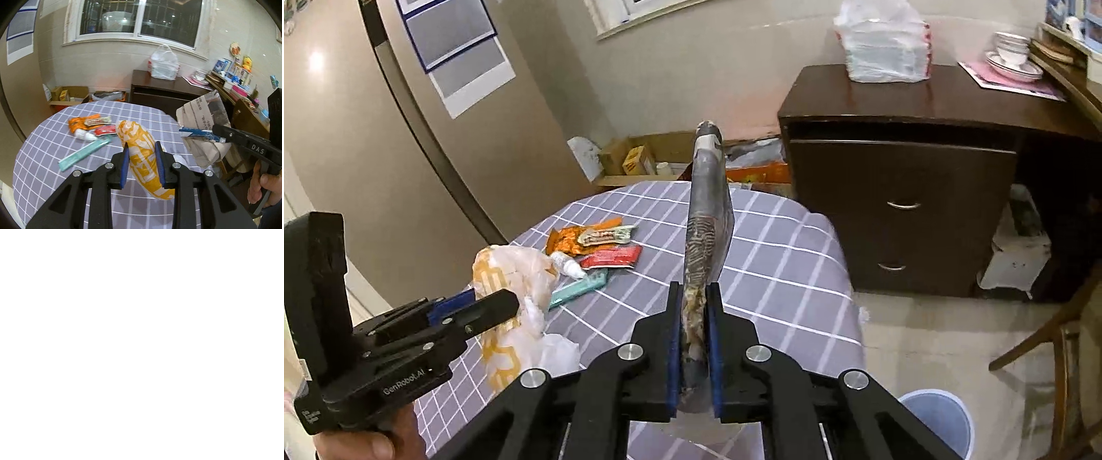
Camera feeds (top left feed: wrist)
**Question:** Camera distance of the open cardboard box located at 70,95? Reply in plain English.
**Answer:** Along the camera's viewing axis, the open cardboard box located at 70,95 is 113 cm out.

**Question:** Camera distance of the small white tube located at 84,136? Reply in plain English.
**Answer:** Along the camera's viewing axis, the small white tube located at 84,136 is 24 cm out.

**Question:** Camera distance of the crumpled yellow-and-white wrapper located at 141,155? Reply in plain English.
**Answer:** Along the camera's viewing axis, the crumpled yellow-and-white wrapper located at 141,155 is 10 cm out.

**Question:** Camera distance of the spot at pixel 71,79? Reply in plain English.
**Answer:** Along the camera's viewing axis, the spot at pixel 71,79 is 103 cm out.

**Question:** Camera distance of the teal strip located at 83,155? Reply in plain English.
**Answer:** Along the camera's viewing axis, the teal strip located at 83,155 is 21 cm out.

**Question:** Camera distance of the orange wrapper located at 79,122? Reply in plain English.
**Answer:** Along the camera's viewing axis, the orange wrapper located at 79,122 is 27 cm out.

